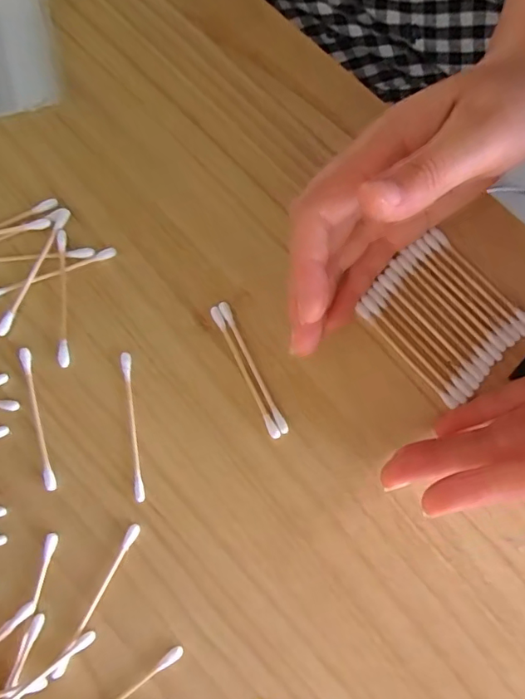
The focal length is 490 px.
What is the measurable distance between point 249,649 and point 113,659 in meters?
0.060

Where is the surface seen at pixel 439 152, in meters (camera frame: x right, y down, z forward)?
(0.062, -0.069, 0.171)

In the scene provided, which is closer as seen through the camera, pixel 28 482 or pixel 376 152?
pixel 376 152

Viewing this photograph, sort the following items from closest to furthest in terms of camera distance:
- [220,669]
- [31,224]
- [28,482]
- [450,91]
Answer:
[450,91]
[220,669]
[28,482]
[31,224]

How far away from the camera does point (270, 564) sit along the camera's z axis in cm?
21.9

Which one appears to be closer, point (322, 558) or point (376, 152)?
point (376, 152)

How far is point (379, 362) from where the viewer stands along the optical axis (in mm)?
237

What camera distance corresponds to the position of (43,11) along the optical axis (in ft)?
0.934

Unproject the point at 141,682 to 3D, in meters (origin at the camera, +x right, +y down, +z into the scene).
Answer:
(-0.052, 0.145, 0.209)

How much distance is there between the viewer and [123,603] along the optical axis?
21.9 centimetres

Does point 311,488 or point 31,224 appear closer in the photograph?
point 311,488

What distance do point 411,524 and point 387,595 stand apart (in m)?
0.033

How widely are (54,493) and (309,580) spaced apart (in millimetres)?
126

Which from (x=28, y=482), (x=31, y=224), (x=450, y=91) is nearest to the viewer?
(x=450, y=91)

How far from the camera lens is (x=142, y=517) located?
0.226 meters

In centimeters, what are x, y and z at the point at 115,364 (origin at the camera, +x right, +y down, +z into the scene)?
(-7.2, 0.8, 24.3)

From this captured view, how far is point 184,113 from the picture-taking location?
11.08 inches

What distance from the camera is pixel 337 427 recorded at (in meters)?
0.232

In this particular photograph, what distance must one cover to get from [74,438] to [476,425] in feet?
0.620

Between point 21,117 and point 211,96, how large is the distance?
106 mm

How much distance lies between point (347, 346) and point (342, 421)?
3.6 cm

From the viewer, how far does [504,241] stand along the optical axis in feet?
0.815

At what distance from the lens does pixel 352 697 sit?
20.6 cm
